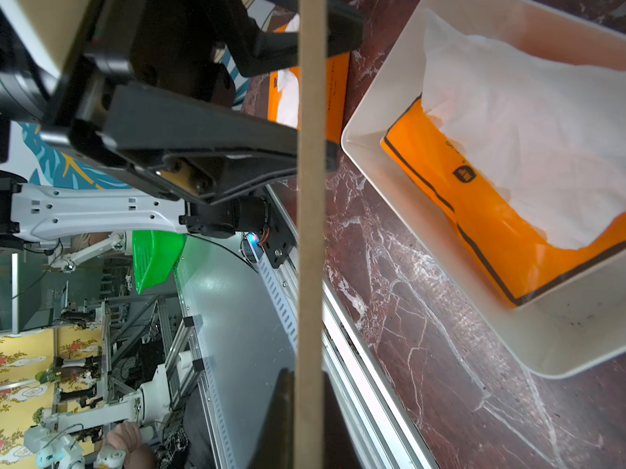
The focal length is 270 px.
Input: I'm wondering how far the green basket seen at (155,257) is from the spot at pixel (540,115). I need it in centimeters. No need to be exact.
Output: About 93 cm apart.
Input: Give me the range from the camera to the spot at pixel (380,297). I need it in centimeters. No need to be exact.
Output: Approximately 33 cm.
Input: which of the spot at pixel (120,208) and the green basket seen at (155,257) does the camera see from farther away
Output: I think the green basket seen at (155,257).
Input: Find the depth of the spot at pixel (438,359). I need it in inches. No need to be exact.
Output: Looks like 11 in.
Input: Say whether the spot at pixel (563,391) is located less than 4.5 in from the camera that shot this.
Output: No
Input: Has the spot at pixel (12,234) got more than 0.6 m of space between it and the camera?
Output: No
